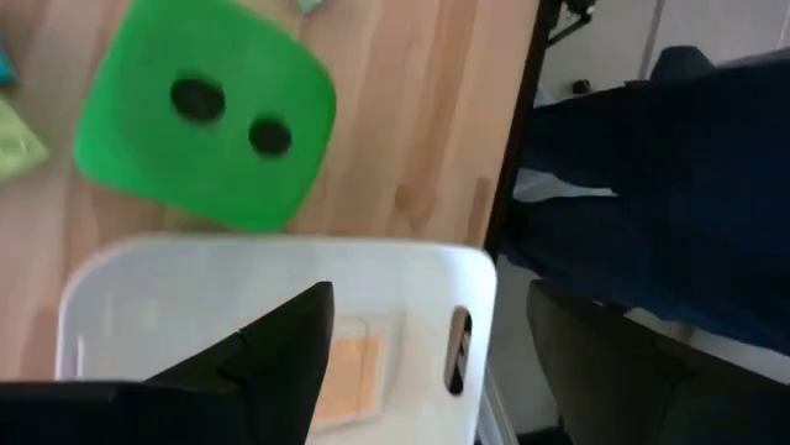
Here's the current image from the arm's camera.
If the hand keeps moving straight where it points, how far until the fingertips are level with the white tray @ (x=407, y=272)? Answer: 139 mm
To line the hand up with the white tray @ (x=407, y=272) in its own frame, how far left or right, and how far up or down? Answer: left by 4 mm, then down by 62 mm
